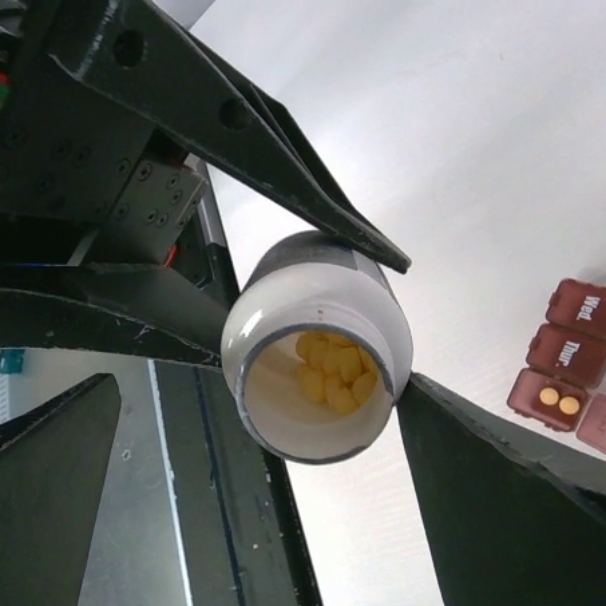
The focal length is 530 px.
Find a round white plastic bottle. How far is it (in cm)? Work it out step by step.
Location: (312, 284)
Edges: (235, 306), (396, 399)
Apparent size = sqrt((396 - 235)^2 + (399 - 306)^2) = 186 px
True size: about 4.7 cm
Distance = focal length * true size / apparent size = 530 * 4.7 / 186 = 13.4 cm
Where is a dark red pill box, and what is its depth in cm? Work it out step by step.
Location: (589, 308)
Edges: (583, 332), (598, 286)
Apparent size = sqrt((598 - 583)^2 + (332 - 286)^2) = 48 px
True size: about 2.7 cm
Distance = focal length * true size / apparent size = 530 * 2.7 / 48 = 29.8 cm
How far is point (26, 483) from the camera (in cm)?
9.2
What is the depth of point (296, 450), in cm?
12.6
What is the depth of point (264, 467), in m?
0.455
